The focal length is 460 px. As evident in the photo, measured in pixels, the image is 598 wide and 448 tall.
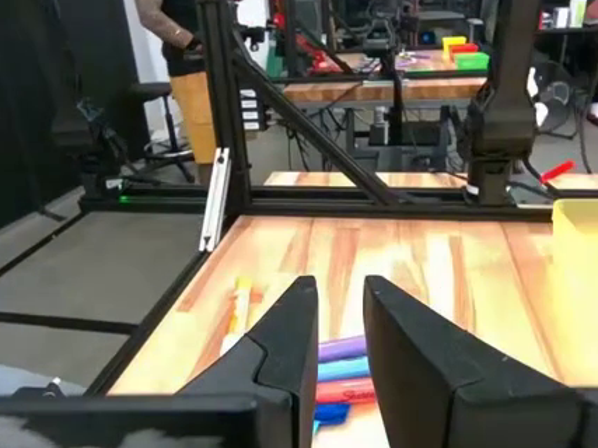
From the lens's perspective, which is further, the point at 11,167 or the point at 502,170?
the point at 11,167

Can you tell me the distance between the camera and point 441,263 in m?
0.536

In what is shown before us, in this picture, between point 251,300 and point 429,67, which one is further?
point 429,67

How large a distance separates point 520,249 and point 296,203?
1.025 feet

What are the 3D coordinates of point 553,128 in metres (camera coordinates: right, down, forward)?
(2.056, -0.773, 3.624)

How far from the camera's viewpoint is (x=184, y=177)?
342.9cm

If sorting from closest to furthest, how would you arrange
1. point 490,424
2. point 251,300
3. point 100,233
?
1. point 490,424
2. point 251,300
3. point 100,233

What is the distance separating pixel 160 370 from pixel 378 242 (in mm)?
311

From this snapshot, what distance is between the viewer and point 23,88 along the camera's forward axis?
2948mm

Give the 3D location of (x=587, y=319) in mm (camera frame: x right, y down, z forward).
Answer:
(275, 91, 428)

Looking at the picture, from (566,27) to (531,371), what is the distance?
430.3 cm

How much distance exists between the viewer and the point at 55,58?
63.6cm

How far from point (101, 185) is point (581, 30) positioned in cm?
398.5

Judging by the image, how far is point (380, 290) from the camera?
97mm

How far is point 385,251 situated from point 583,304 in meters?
0.220

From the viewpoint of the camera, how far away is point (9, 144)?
114.00 inches

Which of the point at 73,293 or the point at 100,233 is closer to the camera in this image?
the point at 73,293

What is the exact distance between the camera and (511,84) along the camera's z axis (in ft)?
1.741

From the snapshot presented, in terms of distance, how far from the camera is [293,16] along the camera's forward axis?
181.5cm

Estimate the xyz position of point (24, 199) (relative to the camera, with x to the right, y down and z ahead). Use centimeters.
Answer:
(-183.8, -16.4, 304.8)

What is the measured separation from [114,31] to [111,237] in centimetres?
170.5

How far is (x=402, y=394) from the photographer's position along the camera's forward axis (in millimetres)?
81

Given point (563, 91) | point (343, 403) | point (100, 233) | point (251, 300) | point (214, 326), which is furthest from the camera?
point (563, 91)
